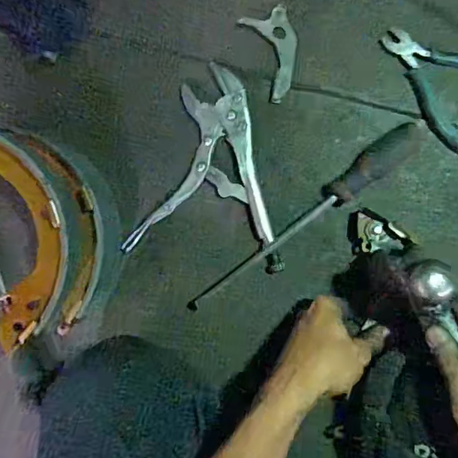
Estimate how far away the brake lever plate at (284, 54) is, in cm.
53.1
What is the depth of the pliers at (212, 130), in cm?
51.9
